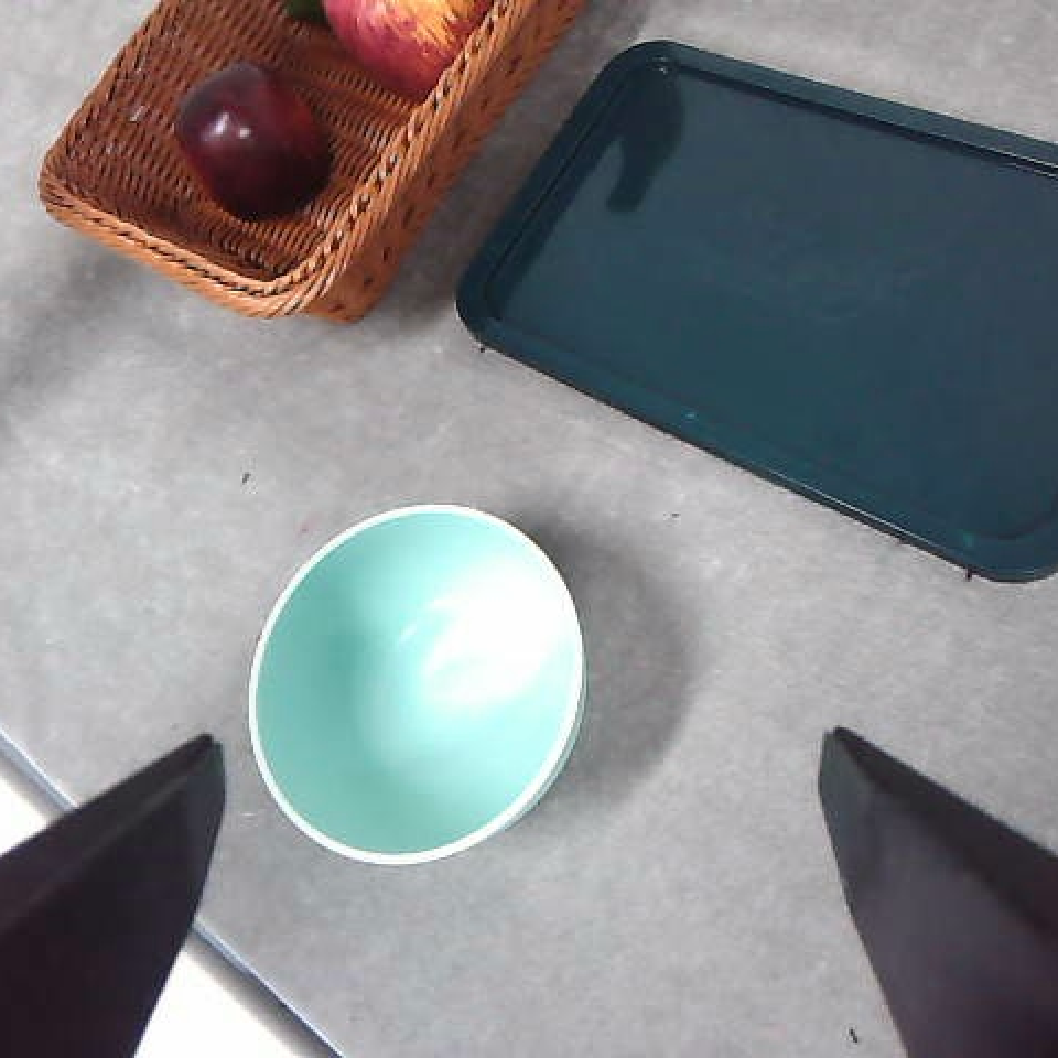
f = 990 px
What's the length of the vector from the plum near 252,133 to the dark flat tray near 836,298 in cm? Return JSON. Answer: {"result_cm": 26.5}
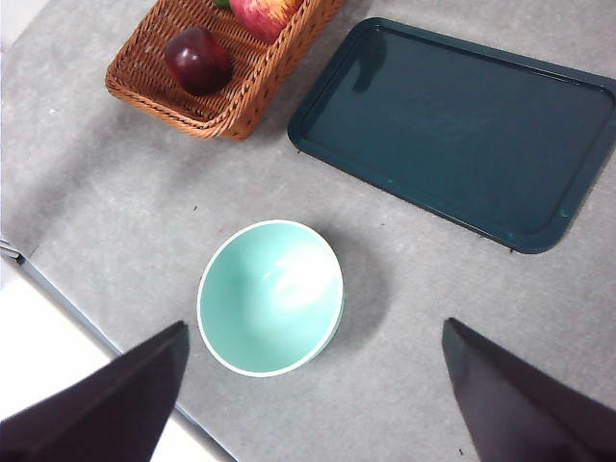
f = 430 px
What's the length of the vector from the tray near 462,135 to the plum near 197,60 in cm? Return JSON. Answer: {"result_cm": 27.4}
